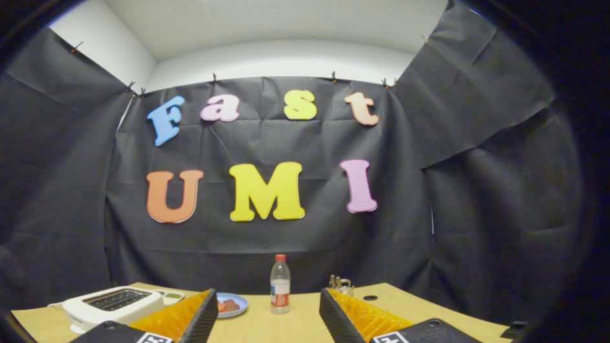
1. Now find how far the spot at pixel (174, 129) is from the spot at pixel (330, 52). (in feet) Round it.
About 6 ft.
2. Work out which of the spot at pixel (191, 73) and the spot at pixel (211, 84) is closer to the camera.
The spot at pixel (211, 84).
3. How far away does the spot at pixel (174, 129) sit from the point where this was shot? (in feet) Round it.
About 3 ft.
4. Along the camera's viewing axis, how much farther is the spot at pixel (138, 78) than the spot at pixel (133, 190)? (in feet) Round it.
About 2 ft.
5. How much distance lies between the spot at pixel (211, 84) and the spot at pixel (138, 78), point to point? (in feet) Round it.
About 4 ft.
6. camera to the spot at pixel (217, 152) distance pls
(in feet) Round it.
About 3 ft.
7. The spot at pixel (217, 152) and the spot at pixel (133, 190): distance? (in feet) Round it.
About 2 ft.
